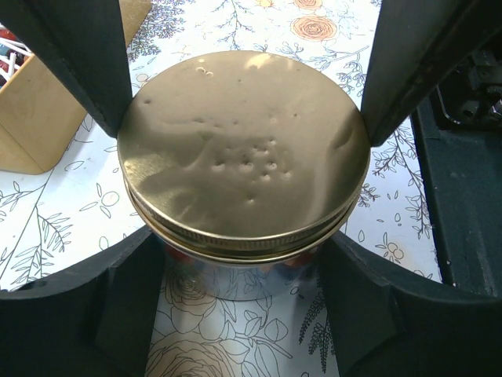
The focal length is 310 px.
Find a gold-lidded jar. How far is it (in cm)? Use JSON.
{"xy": [245, 147], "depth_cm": 9.4}
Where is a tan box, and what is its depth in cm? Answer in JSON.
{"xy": [41, 115], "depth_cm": 15.8}
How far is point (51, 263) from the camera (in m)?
0.144
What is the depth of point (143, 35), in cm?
24.1
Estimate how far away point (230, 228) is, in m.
0.080
